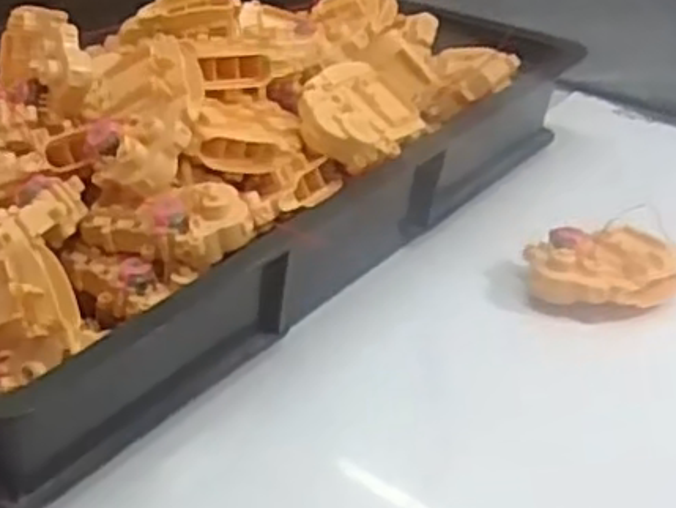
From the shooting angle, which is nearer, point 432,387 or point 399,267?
point 432,387

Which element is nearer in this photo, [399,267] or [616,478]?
[616,478]

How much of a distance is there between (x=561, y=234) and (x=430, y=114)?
133mm

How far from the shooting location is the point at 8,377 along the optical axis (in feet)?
1.521

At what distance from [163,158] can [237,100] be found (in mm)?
98

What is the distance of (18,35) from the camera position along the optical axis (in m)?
0.638

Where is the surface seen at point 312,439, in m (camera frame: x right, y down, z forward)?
(-0.015, 0.108, 0.566)

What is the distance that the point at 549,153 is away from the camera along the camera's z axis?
2.812 feet

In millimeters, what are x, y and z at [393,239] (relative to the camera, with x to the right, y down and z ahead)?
(38, -11, 721)

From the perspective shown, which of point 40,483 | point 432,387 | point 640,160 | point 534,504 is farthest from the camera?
point 640,160

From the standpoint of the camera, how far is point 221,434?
1.814ft

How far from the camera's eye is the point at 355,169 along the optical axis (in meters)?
0.628

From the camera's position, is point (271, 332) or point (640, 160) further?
point (640, 160)

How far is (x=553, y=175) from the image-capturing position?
2.733ft

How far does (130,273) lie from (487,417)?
23.6cm

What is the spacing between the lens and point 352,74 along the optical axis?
66.2cm

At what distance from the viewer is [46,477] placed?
49.3 centimetres

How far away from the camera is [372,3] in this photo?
28.20 inches

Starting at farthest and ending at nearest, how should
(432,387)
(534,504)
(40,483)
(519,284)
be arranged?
(519,284)
(432,387)
(534,504)
(40,483)

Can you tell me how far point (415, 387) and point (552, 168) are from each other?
0.297 metres

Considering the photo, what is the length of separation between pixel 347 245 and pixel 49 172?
0.668 ft

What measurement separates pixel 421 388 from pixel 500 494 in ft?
0.292

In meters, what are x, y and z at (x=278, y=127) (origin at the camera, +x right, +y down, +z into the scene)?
(-0.039, -0.080, 0.617)
